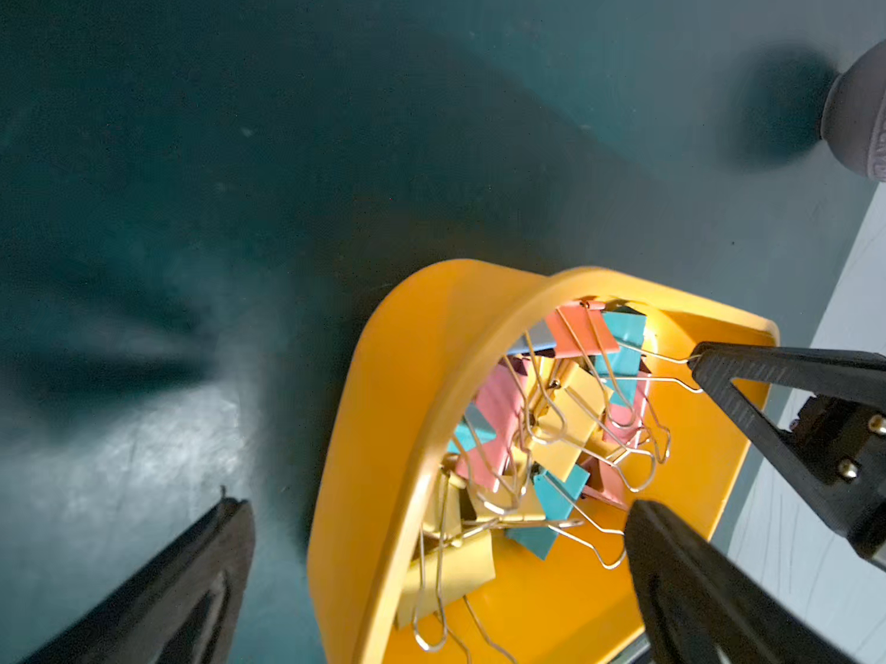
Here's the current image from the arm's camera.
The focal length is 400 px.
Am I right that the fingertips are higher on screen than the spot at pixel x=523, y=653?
Yes.

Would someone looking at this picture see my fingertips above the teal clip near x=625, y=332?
No.

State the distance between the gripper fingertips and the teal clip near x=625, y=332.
About 14.0 centimetres.

